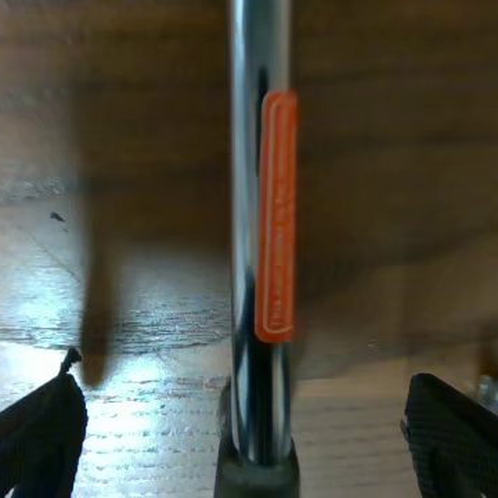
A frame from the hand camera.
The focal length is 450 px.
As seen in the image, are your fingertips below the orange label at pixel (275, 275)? Yes.
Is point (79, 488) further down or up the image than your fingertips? In the image, point (79, 488) appears further down.
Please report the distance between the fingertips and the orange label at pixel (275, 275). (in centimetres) Something like 4.5 cm.
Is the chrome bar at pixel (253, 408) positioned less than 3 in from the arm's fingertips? yes
